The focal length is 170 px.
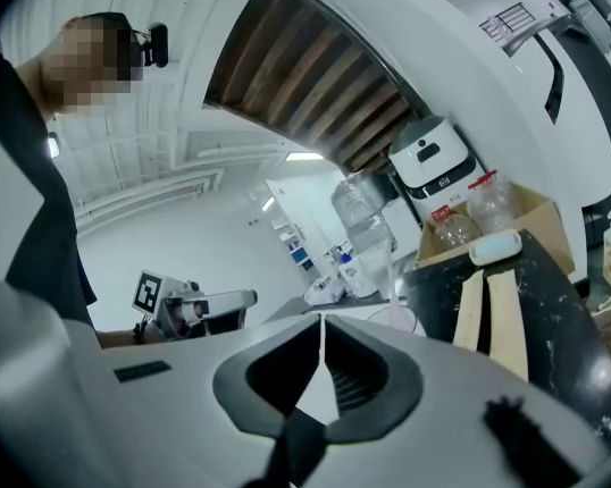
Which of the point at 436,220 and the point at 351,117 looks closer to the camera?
the point at 436,220

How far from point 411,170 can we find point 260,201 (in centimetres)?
247.2

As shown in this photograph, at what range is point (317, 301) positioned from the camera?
0.617 meters

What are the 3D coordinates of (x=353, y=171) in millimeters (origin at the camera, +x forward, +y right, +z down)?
(2410, 730, -1104)

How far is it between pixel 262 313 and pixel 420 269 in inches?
90.74

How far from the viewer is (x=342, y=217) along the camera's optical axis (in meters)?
1.635

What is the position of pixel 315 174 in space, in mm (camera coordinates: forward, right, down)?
(3766, 207, -1619)

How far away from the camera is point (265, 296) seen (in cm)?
242.5

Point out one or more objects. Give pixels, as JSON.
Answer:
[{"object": "cup", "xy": [385, 269]}]

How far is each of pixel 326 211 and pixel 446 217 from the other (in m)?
2.951

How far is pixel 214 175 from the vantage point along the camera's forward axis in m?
2.220

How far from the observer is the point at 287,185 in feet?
10.348

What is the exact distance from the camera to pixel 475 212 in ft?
2.122

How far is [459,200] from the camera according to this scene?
2.758 ft

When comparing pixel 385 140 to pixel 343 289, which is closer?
pixel 343 289

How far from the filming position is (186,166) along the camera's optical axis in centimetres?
172.1

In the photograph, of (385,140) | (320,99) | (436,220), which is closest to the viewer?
(436,220)

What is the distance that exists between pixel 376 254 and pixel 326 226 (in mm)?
2325
